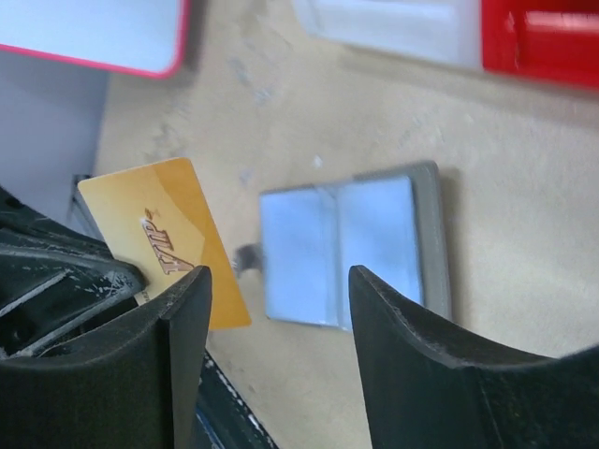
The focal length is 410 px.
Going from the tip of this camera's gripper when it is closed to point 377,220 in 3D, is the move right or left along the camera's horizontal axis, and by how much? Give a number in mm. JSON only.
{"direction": "right", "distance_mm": 53}

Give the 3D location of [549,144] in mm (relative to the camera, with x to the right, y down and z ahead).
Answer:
(117, -37, 194)

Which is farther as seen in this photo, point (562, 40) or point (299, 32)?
point (299, 32)

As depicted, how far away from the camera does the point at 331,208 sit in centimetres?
27.5

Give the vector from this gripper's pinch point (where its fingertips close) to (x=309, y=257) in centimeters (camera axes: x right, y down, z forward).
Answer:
(1.4, 0.6, 14.0)

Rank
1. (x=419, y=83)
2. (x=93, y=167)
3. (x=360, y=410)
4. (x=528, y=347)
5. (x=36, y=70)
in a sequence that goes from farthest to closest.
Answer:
(x=93, y=167) → (x=36, y=70) → (x=360, y=410) → (x=419, y=83) → (x=528, y=347)

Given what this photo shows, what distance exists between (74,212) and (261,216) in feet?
1.583

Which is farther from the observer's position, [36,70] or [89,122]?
[89,122]

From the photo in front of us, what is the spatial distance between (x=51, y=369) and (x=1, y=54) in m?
0.626

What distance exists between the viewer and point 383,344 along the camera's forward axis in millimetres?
100

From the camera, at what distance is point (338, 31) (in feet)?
0.780

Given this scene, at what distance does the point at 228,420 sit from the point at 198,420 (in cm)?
4.8

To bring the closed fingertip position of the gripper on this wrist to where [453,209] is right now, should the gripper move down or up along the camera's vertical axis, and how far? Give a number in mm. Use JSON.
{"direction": "up", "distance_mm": 26}

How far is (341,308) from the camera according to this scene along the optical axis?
27.0cm

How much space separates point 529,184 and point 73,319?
22.8 cm

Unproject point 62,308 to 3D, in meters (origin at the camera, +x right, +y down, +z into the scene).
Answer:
(-0.113, 0.040, 0.187)

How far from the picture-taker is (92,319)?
187mm

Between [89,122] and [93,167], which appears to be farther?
[93,167]

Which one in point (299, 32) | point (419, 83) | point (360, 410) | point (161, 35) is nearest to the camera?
point (419, 83)

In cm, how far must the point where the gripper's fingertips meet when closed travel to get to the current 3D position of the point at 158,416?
7.2

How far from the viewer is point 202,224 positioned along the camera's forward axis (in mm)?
169

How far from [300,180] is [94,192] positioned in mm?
167

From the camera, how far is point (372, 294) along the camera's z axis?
4.41 inches

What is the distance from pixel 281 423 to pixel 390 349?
0.274 metres

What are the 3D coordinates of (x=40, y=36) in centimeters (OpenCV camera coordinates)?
(-24.8, -18.1, 37.9)

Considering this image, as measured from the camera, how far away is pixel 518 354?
0.228 feet

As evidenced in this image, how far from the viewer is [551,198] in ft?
0.638
